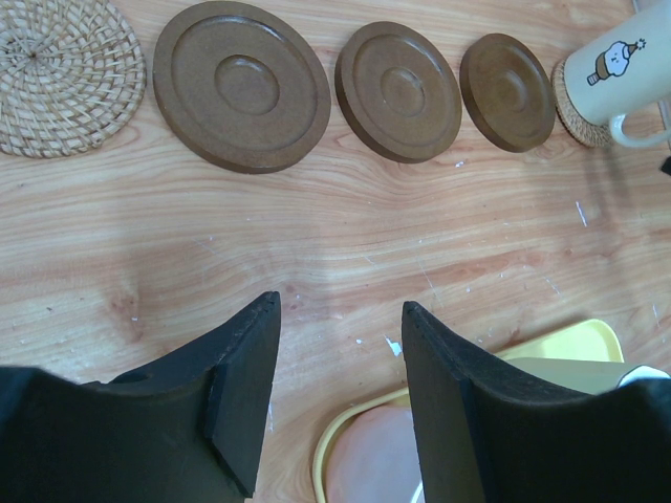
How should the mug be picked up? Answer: Gently, by its handle
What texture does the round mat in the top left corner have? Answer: woven
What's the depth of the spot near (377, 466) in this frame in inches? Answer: roughly 7.7 in
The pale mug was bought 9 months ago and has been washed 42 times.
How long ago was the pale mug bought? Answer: 9 months ago
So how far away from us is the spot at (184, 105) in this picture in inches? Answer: roughly 9.1 in
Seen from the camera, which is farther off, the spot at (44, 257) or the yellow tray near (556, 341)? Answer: the yellow tray near (556, 341)
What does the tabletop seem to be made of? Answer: wood
